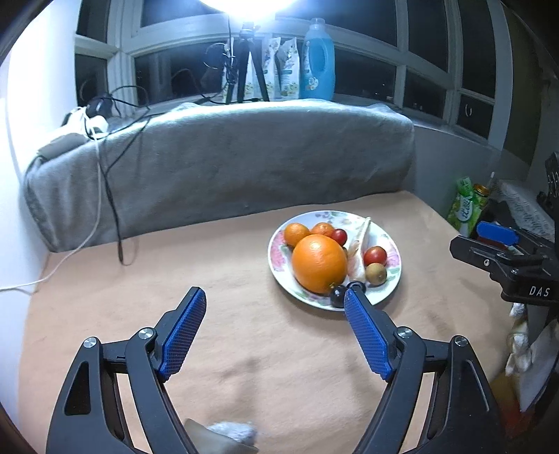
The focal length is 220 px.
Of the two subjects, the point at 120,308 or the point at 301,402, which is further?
the point at 120,308

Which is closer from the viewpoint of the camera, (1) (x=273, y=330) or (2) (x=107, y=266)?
(1) (x=273, y=330)

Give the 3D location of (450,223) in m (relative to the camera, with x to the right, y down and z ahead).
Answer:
(0.624, -0.030, 0.580)

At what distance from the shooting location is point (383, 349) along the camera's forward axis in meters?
0.066

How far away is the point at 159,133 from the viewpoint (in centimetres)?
25.5

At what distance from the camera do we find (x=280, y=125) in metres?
0.302

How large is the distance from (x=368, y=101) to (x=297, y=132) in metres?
1.112

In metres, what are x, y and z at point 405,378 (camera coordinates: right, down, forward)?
(0.042, 0.047, 0.048)

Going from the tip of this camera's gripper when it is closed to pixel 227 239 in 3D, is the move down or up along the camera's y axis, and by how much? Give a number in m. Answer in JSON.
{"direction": "up", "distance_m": 0.024}

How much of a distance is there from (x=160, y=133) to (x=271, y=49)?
52.6cm

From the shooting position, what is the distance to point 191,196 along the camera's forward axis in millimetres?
333

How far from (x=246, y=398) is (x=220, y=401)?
0.97 inches

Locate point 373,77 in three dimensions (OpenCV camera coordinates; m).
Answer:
(0.599, -0.947, 0.965)

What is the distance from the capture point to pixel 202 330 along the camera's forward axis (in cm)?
21.4

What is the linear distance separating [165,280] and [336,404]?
0.259m

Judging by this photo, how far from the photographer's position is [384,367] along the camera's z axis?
0.199ft

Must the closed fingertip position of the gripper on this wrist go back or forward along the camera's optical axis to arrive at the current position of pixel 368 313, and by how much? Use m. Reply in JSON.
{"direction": "back", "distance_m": 0.043}

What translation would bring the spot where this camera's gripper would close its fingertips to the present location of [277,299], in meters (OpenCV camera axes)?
(0.002, 0.047, 0.120)

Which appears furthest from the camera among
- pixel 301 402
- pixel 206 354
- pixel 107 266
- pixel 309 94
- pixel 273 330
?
pixel 309 94

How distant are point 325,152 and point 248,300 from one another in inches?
10.62

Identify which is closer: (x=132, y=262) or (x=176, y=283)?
(x=176, y=283)

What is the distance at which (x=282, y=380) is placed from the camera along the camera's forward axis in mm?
171

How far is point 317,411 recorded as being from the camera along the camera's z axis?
14.2cm

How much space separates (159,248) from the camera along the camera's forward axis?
31.2 centimetres

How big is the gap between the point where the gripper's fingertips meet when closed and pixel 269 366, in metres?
0.112

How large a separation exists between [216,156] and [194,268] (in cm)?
16.8

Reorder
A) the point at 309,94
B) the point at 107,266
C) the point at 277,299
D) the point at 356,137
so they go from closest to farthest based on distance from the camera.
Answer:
1. the point at 277,299
2. the point at 107,266
3. the point at 356,137
4. the point at 309,94
